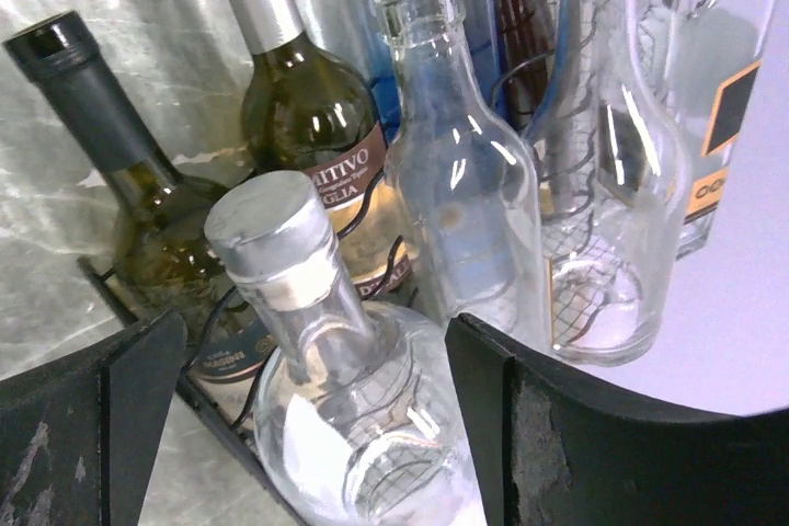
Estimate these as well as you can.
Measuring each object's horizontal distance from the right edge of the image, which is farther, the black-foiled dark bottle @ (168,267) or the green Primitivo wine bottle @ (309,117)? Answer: The black-foiled dark bottle.
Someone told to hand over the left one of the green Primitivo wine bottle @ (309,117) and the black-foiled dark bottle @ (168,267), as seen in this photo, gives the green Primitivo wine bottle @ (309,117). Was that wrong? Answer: Yes.
